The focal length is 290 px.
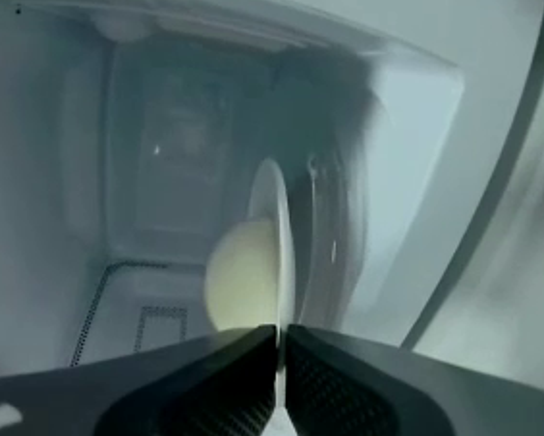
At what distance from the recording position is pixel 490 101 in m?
0.074

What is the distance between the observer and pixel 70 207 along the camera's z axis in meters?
0.270

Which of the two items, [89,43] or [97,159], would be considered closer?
[89,43]

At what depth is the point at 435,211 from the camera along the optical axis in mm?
94

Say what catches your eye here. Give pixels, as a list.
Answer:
- thin white plate [274, 245]

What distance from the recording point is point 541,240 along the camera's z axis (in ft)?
0.290

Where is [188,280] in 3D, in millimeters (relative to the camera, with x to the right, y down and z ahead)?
(-114, 86, 391)

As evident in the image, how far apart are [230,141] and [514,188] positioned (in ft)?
0.917

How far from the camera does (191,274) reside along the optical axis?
39.7 cm

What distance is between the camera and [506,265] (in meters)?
0.102

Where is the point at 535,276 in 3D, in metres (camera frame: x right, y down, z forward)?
(0.104, 0.026, 0.091)

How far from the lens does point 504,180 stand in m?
0.101

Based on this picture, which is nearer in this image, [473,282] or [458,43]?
[458,43]

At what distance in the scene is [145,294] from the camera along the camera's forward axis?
35.6 cm

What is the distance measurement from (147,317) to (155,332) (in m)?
0.023

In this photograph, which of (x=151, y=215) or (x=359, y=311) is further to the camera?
(x=151, y=215)

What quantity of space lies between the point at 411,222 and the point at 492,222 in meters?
0.049

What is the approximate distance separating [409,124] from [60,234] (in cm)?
30.8
